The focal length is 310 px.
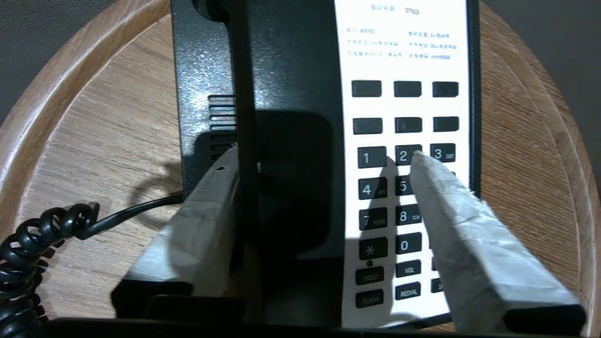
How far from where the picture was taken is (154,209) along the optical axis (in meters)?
0.17

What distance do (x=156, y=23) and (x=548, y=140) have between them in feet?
0.94

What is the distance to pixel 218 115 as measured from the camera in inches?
4.96

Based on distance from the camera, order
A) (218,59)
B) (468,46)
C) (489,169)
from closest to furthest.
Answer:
(218,59) < (468,46) < (489,169)

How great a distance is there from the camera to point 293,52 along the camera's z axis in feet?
0.42

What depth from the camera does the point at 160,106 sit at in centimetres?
16.8

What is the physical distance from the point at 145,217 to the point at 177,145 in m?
0.04

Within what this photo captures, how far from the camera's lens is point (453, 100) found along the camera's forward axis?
161mm

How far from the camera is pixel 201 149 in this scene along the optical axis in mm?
129

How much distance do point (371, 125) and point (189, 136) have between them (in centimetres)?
8.2

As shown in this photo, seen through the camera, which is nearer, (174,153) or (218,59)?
(218,59)

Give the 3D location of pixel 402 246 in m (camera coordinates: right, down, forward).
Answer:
(0.052, 0.038, 0.158)

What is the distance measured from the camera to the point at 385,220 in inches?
6.06

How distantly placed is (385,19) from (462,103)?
0.06m

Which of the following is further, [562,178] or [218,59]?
[562,178]

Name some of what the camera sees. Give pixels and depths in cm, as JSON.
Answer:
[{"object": "phone handset", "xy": [291, 140], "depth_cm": 13.0}, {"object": "keypad", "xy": [398, 188], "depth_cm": 15.4}]

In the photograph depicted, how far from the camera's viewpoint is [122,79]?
16.4cm

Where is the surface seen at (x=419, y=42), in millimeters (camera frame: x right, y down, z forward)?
(59, -65, 153)
